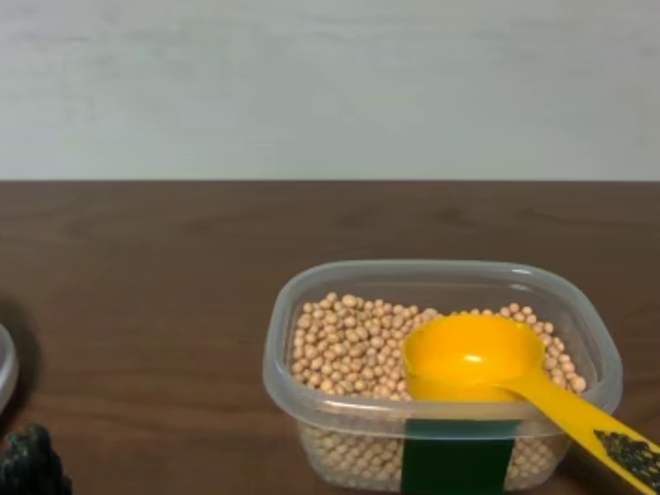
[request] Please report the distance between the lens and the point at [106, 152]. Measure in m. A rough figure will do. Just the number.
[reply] 0.61
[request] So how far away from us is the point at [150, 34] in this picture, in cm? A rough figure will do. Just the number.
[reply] 56
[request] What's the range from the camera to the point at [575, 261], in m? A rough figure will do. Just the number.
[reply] 0.47
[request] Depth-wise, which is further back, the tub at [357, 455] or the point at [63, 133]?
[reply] point at [63, 133]
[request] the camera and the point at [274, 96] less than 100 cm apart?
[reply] yes
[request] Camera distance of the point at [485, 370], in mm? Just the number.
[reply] 265
